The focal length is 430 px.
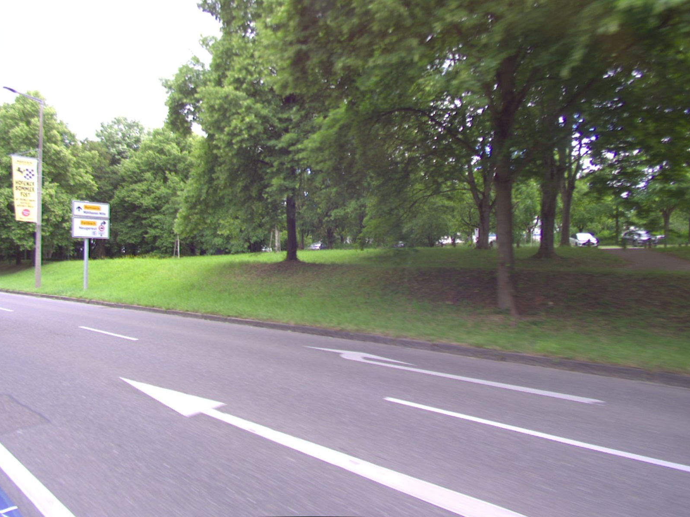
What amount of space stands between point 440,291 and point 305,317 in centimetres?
424

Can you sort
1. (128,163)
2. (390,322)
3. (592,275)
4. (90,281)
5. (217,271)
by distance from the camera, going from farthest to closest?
1. (128,163)
2. (90,281)
3. (217,271)
4. (592,275)
5. (390,322)

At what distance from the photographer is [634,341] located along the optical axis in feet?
24.3

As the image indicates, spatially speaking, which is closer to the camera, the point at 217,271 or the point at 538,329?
the point at 538,329

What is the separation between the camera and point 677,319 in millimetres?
8689

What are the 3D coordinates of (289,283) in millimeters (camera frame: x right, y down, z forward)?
(-2134, 918, 16195)

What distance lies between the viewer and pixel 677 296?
961cm

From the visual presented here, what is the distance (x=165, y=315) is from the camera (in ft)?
40.6

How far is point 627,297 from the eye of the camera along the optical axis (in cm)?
996

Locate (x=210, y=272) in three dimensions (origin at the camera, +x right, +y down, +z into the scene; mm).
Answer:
(-6533, 635, 20499)

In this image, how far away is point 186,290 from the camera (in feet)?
54.4

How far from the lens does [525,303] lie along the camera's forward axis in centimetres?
1063

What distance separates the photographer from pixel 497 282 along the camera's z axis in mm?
12173

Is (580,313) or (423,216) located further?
(423,216)

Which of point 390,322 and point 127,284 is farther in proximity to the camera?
point 127,284

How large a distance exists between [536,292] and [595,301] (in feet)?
4.30

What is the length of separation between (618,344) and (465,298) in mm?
4679

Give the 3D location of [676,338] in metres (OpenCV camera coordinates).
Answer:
(5.32, 1.26, 7.35)

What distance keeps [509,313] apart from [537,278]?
2.78 meters

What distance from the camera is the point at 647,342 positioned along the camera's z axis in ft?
24.6

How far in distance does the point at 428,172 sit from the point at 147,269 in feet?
58.1

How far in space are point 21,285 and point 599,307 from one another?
28.9 m

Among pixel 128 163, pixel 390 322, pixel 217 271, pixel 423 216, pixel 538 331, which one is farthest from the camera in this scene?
pixel 128 163
